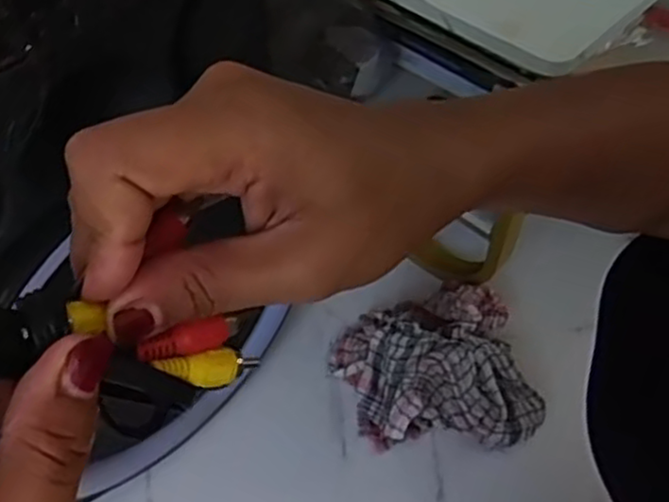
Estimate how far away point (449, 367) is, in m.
0.652
